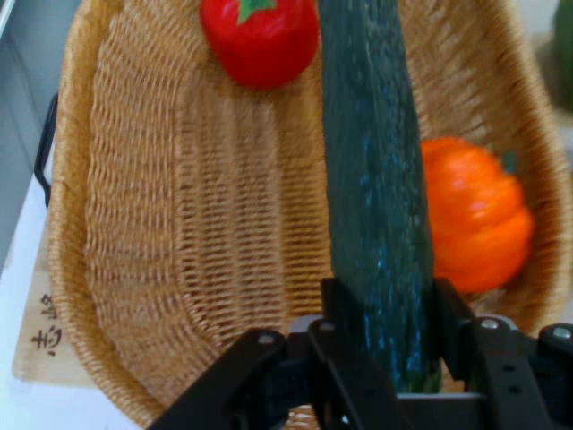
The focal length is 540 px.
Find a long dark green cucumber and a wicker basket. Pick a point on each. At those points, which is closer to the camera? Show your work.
Long dark green cucumber: at (372, 179), depth ≈ 16.2 cm
Wicker basket: at (135, 225), depth ≈ 32.9 cm
Comparison: 16.2 < 32.9
Answer: long dark green cucumber
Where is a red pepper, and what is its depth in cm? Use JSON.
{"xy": [260, 37], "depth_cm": 32.6}
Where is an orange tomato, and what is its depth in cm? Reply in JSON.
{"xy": [474, 216], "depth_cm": 25.5}
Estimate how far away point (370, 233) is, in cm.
16.0
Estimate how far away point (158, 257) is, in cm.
32.6
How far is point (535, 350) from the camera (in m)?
0.137
